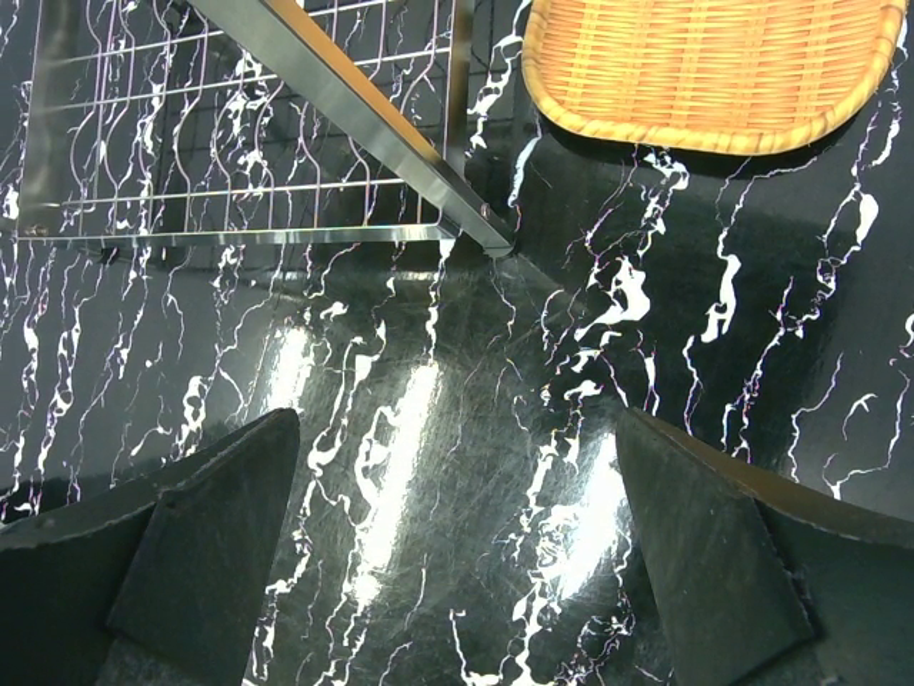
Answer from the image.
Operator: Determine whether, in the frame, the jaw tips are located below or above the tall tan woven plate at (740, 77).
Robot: The jaw tips appear below the tall tan woven plate at (740, 77) in the frame.
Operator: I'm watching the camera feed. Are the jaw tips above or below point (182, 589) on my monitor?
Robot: The jaw tips appear above point (182, 589) in the image.
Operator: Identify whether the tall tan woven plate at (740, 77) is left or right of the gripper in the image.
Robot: Horizontally, the tall tan woven plate at (740, 77) is offset from the gripper to the right.
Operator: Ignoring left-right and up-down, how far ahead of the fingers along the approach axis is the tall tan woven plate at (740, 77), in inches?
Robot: The axial distance from the jaws to the tall tan woven plate at (740, 77) is 9.5 in.
